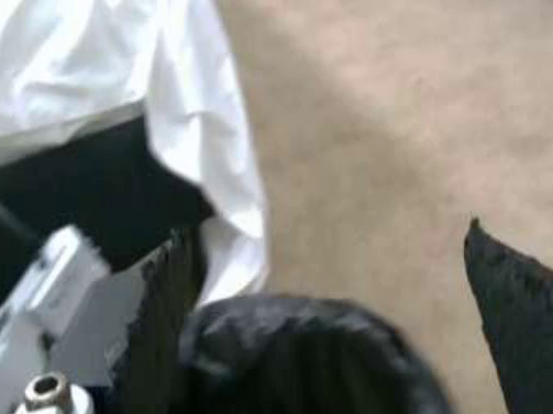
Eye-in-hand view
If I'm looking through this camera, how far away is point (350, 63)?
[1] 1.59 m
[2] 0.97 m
1

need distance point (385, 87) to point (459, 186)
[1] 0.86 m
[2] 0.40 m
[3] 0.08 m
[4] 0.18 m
2

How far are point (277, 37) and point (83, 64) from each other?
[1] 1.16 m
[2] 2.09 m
1

